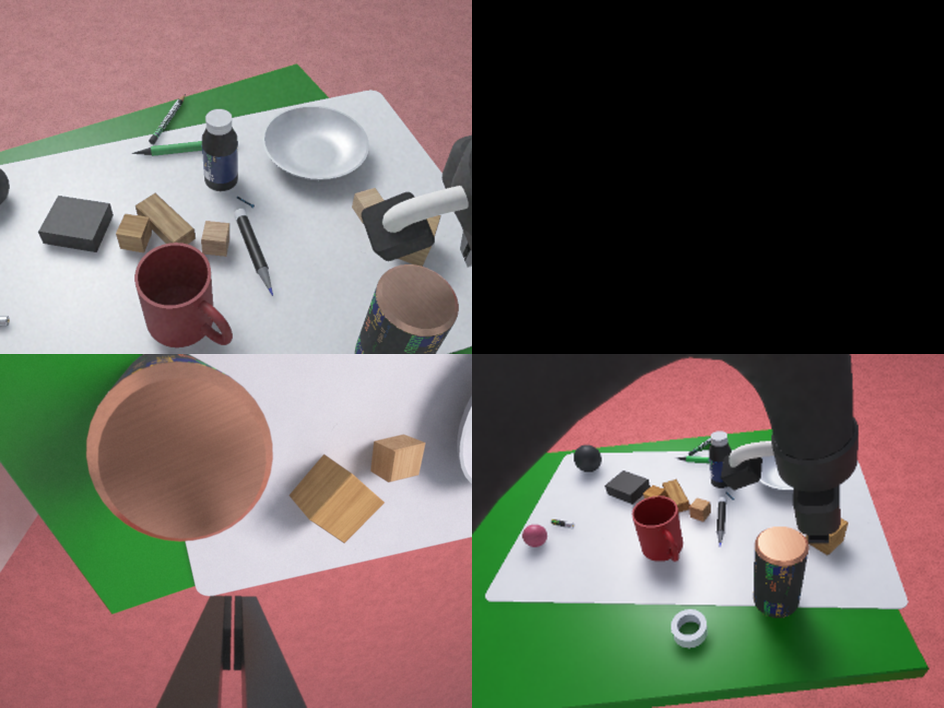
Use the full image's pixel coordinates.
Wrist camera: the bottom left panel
What depth would a depth sensor at the camera report for the can at (179, 448)? No need to be exact. 10 cm
What depth would a depth sensor at the camera report for point (142, 612)? No need to be exact. 143 cm
What depth would a depth sensor at the camera report for the cube at (335, 498)? No need to be exact. 22 cm
What depth would a depth sensor at the camera report for point (145, 588)? No need to be exact. 29 cm
